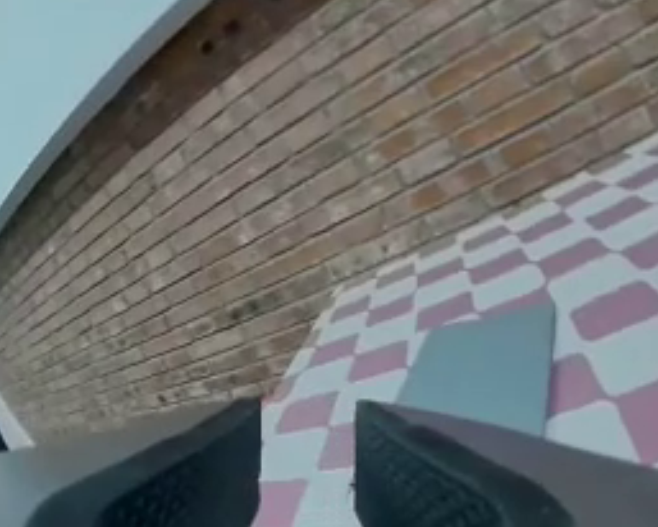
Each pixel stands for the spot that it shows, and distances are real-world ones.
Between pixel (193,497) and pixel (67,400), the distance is 187.5cm.
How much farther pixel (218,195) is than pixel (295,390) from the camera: 33.6cm.
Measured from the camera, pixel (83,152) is 95.1cm away.
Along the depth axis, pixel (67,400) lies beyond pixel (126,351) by 28.0cm.
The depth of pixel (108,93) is 77.0cm.
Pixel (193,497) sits 7.9cm from the camera.
